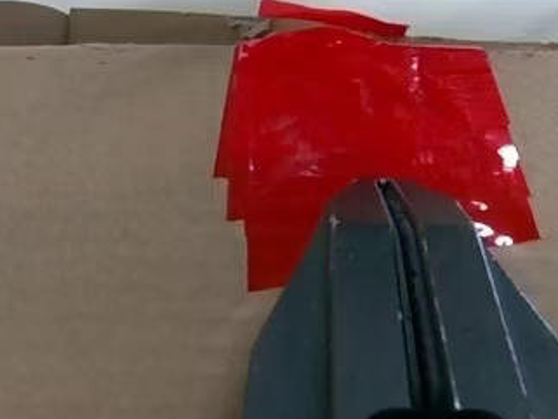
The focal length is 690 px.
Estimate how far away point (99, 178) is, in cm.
10.8
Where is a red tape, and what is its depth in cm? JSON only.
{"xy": [369, 133], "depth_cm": 11.1}
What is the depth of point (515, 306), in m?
0.069
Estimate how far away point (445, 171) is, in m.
0.109
